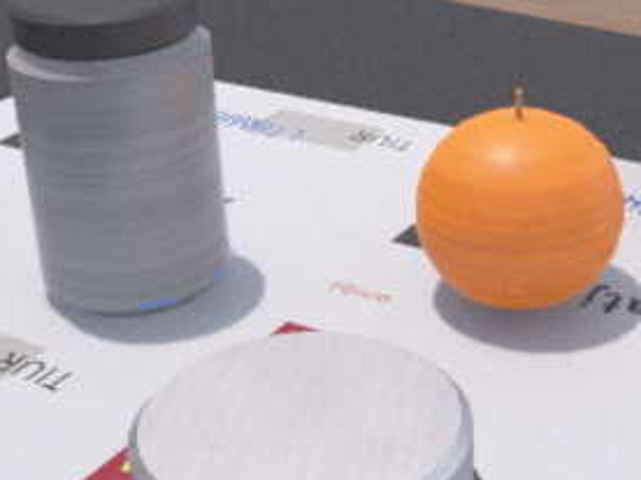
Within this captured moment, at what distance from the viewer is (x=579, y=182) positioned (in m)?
0.427

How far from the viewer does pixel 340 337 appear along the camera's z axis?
254 mm

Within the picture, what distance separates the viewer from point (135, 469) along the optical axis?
8.81 inches

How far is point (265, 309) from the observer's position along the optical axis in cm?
47.5

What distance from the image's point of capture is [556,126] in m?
0.440

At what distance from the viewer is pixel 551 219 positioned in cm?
42.4

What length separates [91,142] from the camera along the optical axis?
0.440 meters
